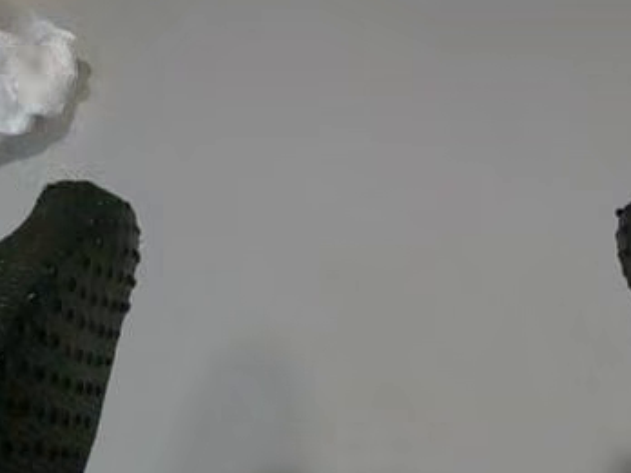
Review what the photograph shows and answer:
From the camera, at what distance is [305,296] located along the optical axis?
0.212 metres

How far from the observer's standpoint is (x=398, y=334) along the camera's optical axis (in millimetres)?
198

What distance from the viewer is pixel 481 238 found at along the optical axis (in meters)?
0.223

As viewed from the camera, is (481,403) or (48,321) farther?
(481,403)

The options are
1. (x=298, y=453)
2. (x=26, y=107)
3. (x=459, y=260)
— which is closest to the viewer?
(x=298, y=453)

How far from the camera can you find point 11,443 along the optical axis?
0.222 ft

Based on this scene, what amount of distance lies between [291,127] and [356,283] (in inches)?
3.55

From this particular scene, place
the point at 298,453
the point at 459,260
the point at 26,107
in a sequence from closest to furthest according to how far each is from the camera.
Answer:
the point at 298,453 → the point at 459,260 → the point at 26,107

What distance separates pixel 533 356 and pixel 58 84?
0.201m

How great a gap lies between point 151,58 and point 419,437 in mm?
234

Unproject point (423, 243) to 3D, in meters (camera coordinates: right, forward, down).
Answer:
(0.033, 0.224, 0.002)

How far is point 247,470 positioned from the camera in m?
0.173

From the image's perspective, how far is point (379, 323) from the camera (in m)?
0.202

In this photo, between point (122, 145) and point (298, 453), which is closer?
point (298, 453)

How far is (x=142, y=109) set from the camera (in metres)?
0.303

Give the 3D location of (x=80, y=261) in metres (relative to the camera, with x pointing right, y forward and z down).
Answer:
(-0.025, 0.082, 0.003)

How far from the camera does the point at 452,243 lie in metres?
0.223

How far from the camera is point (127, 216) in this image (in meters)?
0.098

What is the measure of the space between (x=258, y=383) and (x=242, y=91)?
0.503 feet

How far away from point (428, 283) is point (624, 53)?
0.535 ft

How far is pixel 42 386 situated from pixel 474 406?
12.6cm

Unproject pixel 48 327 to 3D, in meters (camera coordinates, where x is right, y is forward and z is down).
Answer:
(-0.026, 0.074, 0.009)
